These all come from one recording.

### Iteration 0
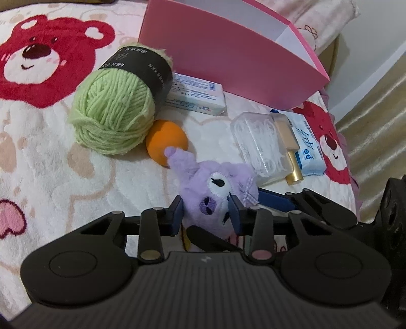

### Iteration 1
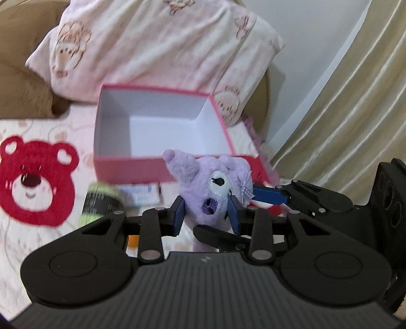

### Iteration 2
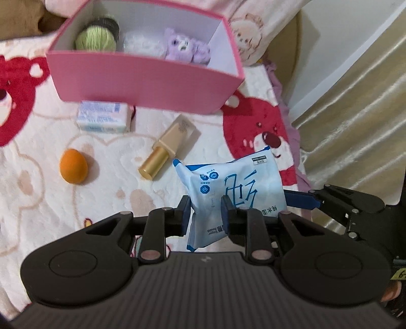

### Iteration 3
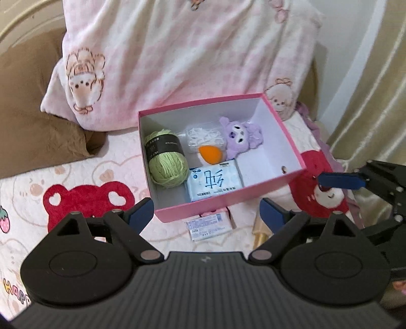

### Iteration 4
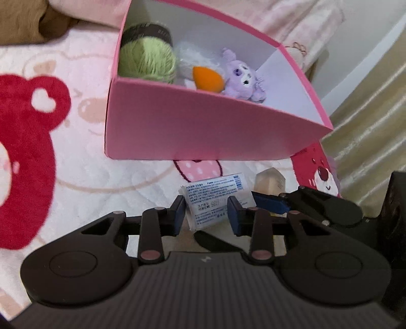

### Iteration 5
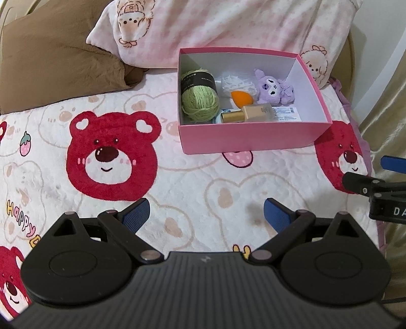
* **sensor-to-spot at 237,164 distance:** 0.37 metres
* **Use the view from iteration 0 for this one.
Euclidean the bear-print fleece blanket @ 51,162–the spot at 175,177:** 0.12 metres
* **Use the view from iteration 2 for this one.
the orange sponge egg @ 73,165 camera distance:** 0.20 metres
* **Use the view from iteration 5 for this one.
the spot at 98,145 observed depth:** 0.37 metres
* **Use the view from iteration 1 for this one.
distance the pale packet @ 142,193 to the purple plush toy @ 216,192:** 0.26 metres
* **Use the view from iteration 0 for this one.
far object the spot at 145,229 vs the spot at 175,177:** The spot at 175,177
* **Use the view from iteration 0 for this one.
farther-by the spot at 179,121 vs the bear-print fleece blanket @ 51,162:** 0.09 metres
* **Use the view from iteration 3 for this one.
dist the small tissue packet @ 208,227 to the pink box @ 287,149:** 0.22 metres
